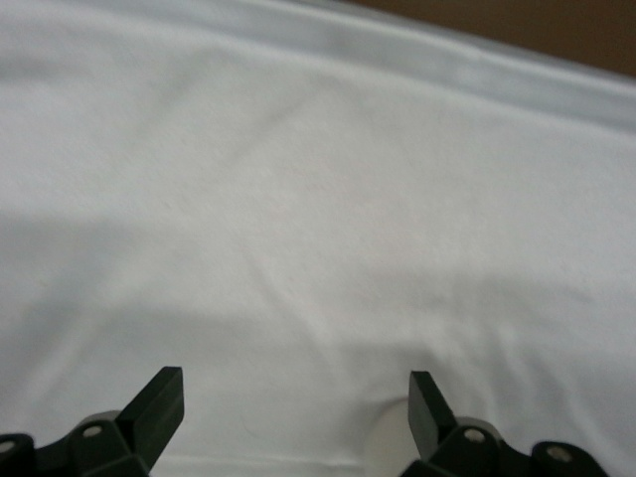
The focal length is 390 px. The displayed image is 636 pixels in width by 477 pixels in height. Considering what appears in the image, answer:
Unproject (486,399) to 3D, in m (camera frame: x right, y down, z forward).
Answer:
(0.132, 0.125, 0.305)

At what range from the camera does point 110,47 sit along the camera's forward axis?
266 mm

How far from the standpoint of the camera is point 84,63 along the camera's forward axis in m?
0.265

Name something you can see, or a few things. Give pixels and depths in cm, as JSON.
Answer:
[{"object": "mug", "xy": [385, 445], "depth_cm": 29.7}]

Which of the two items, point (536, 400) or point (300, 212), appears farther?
point (536, 400)

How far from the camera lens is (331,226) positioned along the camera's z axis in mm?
287

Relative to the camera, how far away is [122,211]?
0.271m

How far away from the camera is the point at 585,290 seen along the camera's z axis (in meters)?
0.311

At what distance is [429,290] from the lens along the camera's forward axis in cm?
29.7

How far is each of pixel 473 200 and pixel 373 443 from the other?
20.4 centimetres

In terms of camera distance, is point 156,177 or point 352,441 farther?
point 352,441

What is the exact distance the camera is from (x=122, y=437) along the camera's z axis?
0.103 m

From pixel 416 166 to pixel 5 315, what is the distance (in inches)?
12.31

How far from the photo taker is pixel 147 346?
0.905ft

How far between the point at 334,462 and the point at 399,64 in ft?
1.010

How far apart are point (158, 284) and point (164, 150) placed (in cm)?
9.6

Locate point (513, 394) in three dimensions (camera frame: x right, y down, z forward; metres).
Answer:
(0.155, 0.122, 0.307)

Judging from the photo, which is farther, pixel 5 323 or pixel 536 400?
pixel 536 400
